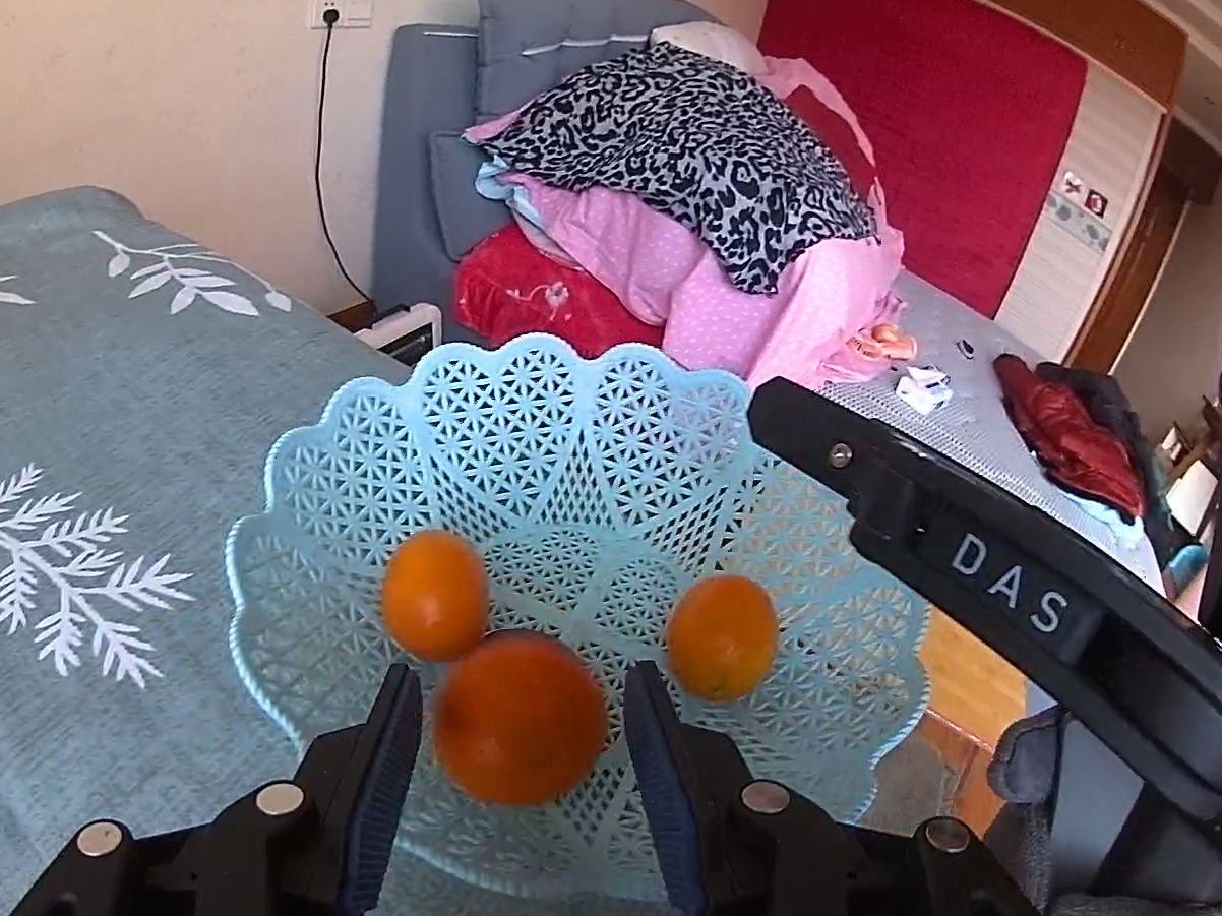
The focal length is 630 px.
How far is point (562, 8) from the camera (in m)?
1.205
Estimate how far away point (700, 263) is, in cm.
107.0
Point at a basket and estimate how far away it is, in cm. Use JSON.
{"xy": [599, 484], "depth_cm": 26.2}
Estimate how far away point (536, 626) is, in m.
0.218
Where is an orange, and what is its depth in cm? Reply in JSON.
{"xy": [520, 718], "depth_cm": 14.3}
